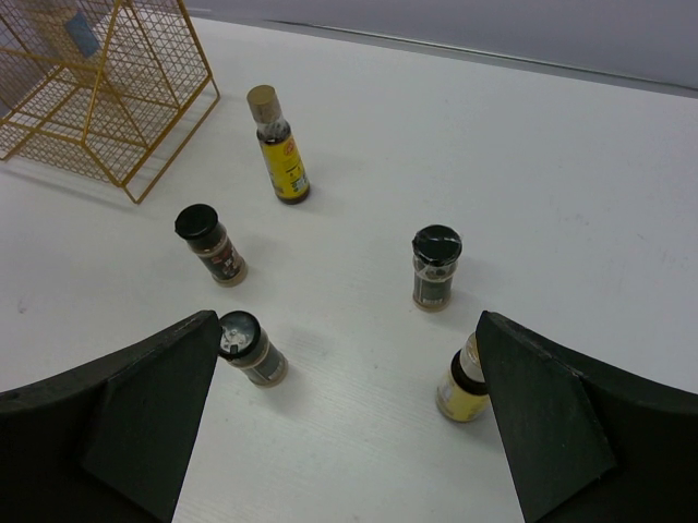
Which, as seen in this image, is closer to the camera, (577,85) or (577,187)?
(577,187)

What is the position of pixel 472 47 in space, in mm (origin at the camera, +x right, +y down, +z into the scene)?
(202, -337, 675)

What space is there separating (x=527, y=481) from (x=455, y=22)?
27.49 inches

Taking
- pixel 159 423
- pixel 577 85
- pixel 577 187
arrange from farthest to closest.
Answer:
pixel 577 85 → pixel 577 187 → pixel 159 423

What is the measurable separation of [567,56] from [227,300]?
0.593 meters

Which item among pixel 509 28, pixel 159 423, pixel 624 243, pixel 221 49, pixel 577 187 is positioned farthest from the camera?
pixel 221 49

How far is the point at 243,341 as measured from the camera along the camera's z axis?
337mm

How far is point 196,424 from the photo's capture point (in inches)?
5.08

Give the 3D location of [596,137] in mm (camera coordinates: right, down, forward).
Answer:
(313, -153, 531)

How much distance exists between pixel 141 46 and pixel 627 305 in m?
0.813

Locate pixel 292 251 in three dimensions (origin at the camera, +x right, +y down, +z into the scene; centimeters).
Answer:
(-6.0, -1.0, 49.4)

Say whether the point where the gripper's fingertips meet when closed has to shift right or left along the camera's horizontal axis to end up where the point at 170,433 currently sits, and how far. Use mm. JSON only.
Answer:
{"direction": "left", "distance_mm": 45}

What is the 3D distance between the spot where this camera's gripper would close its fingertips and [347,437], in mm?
279

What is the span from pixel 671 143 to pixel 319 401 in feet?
1.689

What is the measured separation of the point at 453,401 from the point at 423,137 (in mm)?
351

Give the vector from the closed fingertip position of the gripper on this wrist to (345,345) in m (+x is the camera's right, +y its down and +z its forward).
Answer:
(0.000, 0.066, 0.284)

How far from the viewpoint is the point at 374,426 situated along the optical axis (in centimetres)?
39.2

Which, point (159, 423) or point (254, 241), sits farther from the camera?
point (254, 241)

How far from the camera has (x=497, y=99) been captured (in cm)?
58.1

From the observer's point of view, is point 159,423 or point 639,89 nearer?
point 159,423

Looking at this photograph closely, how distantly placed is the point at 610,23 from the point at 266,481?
0.690 m

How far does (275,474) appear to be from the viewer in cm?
38.1

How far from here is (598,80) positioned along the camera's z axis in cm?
61.1

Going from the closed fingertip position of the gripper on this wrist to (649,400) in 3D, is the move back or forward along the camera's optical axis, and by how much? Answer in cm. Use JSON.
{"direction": "back", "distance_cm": 8.0}

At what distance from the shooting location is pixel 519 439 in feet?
0.359

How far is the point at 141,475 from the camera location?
9.6cm

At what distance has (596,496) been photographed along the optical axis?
75 mm
